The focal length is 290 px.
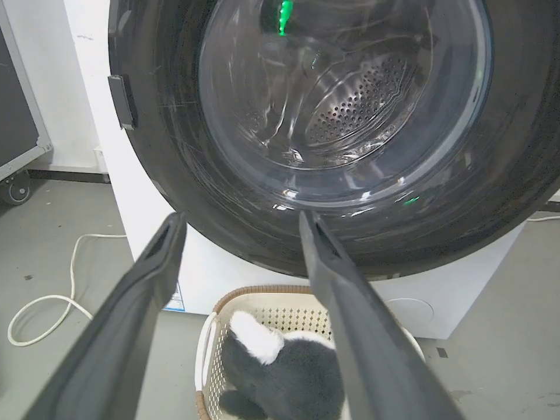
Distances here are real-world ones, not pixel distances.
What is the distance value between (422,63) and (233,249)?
0.334 m

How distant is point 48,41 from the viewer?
2.498 ft

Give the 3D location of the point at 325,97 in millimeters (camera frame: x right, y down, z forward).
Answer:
(57, -143, 366)

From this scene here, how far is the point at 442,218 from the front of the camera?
361 millimetres

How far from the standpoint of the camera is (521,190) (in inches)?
12.85

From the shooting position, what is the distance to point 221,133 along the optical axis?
373mm

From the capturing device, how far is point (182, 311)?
577 mm

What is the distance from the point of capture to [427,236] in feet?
1.219

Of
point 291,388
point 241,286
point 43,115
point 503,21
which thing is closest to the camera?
point 503,21

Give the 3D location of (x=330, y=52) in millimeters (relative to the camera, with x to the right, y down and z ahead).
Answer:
(58, -185, 334)

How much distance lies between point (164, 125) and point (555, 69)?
1.319 ft

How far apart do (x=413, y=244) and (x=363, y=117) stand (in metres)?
0.175

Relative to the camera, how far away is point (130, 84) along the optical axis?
0.956 ft

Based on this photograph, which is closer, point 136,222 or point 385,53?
point 385,53

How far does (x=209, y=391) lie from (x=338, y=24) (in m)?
0.497

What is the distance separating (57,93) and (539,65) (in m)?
1.173

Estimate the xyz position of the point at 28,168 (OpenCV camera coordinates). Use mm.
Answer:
(-993, -164, 1002)

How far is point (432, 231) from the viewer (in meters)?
0.368

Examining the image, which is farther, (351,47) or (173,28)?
(351,47)

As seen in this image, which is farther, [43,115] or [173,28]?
[43,115]

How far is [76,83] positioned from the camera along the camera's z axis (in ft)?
2.736

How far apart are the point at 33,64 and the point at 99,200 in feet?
1.591

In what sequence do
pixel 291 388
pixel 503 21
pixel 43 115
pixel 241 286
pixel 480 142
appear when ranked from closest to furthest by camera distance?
pixel 503 21 → pixel 480 142 → pixel 291 388 → pixel 241 286 → pixel 43 115
